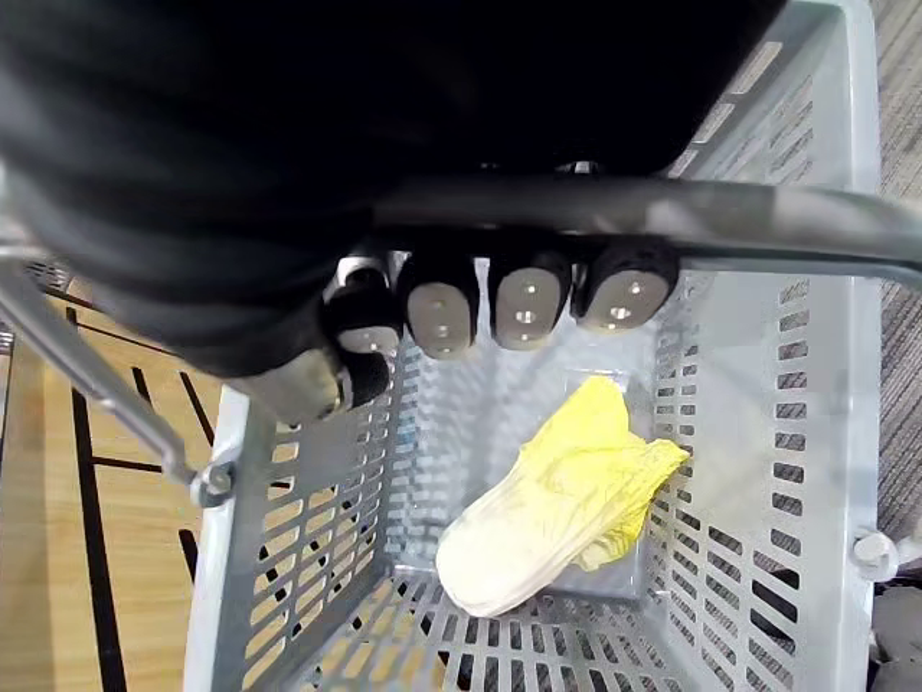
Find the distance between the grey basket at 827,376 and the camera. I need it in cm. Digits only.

16.5

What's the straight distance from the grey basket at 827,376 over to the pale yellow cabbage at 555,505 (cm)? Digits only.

18.5

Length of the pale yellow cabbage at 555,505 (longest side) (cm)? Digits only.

16.6

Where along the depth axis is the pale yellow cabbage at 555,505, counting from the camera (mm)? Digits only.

307

